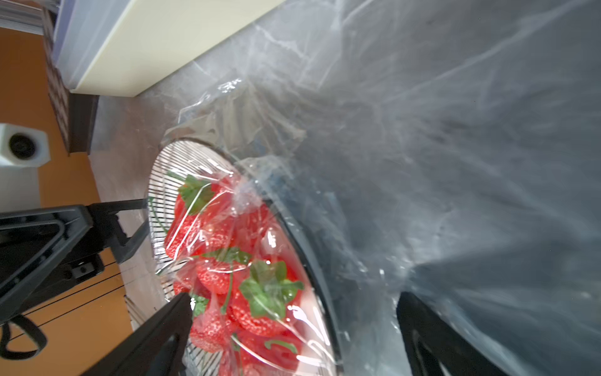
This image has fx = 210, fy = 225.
How much distance lies between the point at [471, 331] and the point at [210, 289], point to point?
[A] 27.6 centimetres
[B] 13.3 centimetres
[C] 57.4 centimetres
B
How far is the point at [430, 237] from where the picture was taken?
[A] 9.1 centimetres
[B] 16.5 centimetres
A
For this image, determine the depth of the point at [331, 89].
[A] 7.5 centimetres
[B] 10.6 centimetres
B
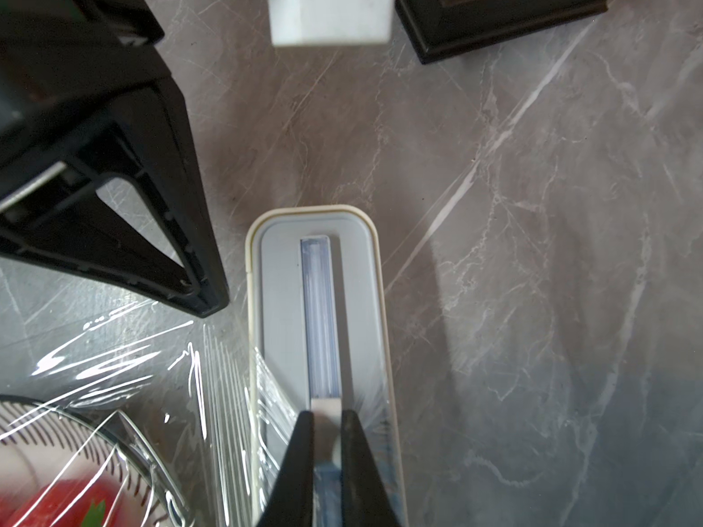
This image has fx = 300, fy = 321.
How much distance lies between the point at [553, 372] and the point at [436, 488], point to point?
[A] 14.8 centimetres
[B] 9.1 centimetres
B
How far is the point at [58, 482] from where the picture was taken?
[A] 6.1 centimetres
[B] 12.4 centimetres
B
For this image, determine the depth of the point at [341, 308].
[A] 5.7 centimetres
[B] 11.7 centimetres
B
